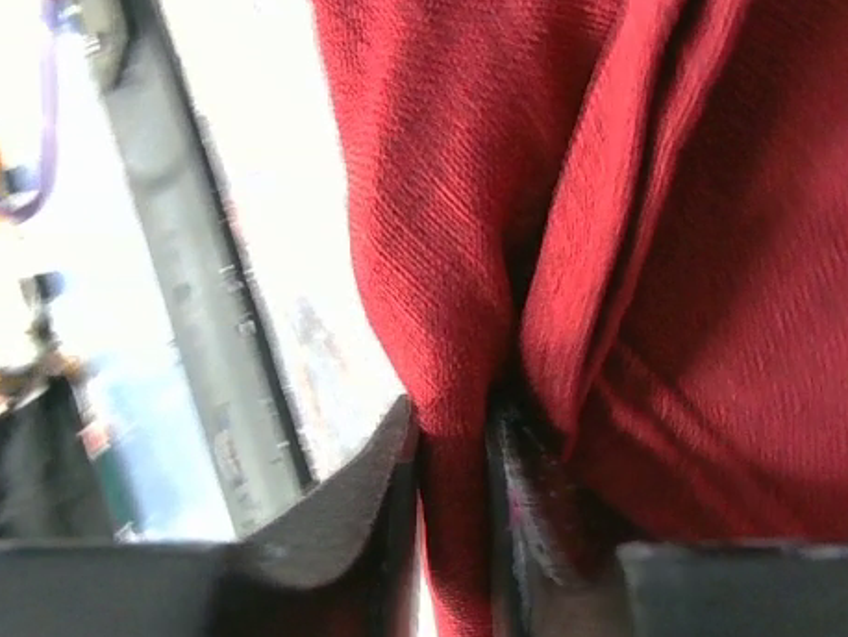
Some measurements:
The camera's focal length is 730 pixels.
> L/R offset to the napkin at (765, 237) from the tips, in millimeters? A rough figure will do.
42 right
